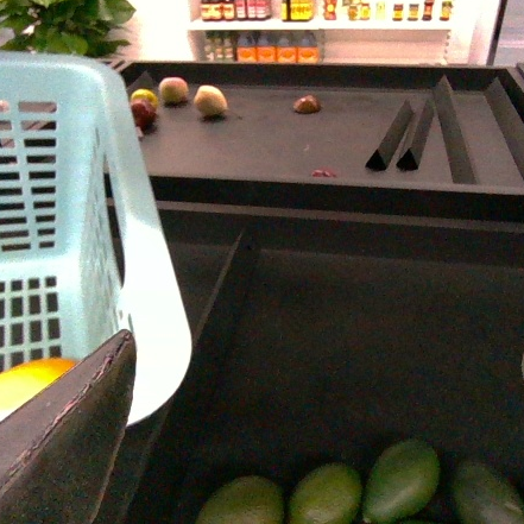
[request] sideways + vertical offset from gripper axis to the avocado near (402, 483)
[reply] Right 0.086 metres, down 0.304 metres.
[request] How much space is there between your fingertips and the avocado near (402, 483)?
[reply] ~0.358 metres.
